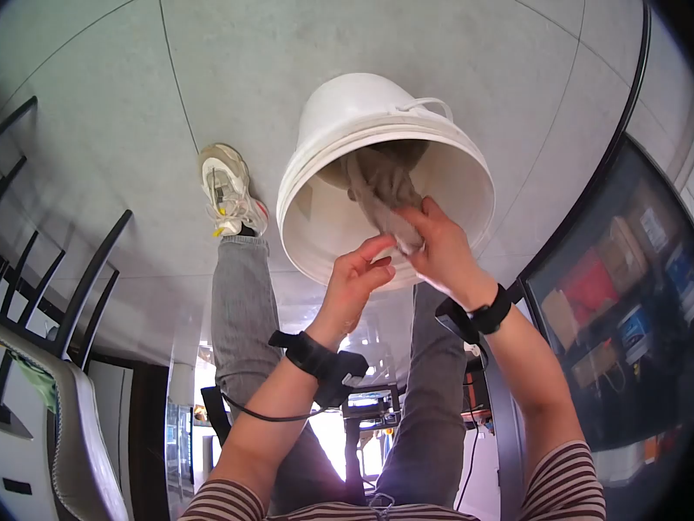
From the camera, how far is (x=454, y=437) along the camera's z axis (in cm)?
36.2

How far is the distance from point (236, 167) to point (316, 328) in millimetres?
344

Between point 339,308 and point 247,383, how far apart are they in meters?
0.189

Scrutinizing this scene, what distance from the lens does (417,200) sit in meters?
0.320

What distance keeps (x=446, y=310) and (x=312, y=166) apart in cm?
23.5

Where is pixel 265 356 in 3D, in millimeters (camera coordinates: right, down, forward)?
(-119, 145, 368)

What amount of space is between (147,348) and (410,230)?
8.129 feet

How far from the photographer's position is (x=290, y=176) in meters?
0.246

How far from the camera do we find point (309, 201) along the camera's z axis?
410mm

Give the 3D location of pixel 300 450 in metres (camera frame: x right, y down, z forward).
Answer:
(-0.063, 0.282, 0.317)

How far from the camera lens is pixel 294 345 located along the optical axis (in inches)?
11.13

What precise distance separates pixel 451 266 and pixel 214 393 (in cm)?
36.2

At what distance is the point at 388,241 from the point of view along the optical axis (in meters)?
0.305

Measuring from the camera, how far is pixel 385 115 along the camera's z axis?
0.212m

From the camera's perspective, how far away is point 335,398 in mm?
259

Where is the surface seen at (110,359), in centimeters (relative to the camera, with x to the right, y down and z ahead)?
(-207.7, 90.8, 154.3)

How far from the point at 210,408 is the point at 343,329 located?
0.244 m

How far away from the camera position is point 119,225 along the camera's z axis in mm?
476
